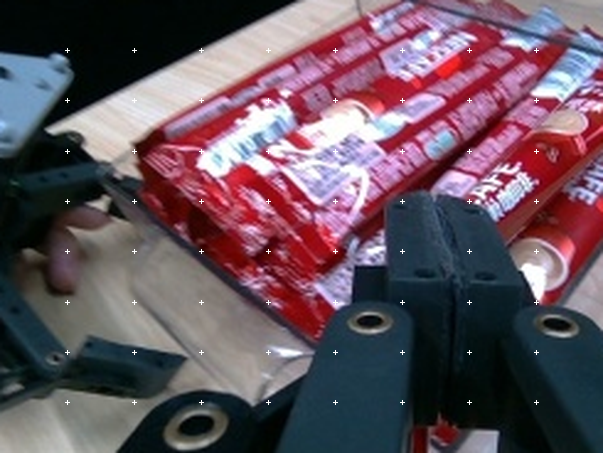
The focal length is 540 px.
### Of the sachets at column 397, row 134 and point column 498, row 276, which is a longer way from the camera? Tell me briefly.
The sachets at column 397, row 134, by depth.

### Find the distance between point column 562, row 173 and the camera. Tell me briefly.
I'd estimate 132 mm.

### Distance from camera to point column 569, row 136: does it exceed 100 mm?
Yes

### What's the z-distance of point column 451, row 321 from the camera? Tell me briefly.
79 mm, roughly.

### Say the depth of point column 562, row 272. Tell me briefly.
About 127 mm.

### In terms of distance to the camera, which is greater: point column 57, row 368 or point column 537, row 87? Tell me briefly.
Point column 57, row 368 is further.

